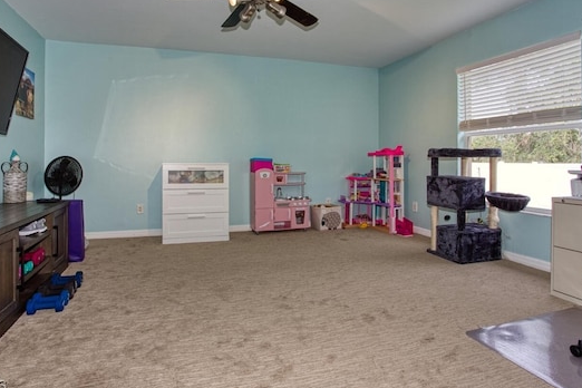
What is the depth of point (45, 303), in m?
2.21
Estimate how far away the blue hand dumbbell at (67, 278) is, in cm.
257.4
